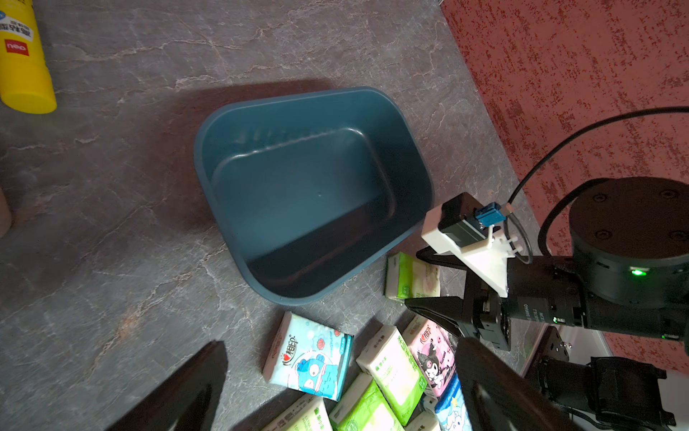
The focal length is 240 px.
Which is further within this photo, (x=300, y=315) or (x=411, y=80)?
(x=411, y=80)

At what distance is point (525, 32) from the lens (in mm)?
529

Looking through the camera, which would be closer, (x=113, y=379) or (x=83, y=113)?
(x=113, y=379)

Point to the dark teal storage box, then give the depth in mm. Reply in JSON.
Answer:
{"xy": [297, 122], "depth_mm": 268}

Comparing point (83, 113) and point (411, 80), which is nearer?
point (83, 113)

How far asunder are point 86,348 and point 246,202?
0.491 ft

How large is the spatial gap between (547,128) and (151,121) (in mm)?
737

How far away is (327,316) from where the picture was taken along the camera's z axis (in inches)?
10.34

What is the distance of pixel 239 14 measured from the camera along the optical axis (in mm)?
296

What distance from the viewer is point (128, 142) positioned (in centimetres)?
20.9

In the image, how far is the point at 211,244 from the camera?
0.733 ft

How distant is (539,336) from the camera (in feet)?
1.533

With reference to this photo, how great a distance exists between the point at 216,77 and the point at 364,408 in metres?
0.352

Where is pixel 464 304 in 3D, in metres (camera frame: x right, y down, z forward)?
(0.118, 0.081, 0.232)

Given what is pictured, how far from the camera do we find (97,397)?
167mm

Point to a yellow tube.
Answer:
(22,64)

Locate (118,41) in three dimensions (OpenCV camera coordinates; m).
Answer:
(-0.207, -0.150, 0.224)

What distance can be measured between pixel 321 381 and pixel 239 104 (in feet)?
0.772

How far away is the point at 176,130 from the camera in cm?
23.1

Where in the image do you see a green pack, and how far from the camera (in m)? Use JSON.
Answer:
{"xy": [407, 276], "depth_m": 0.298}
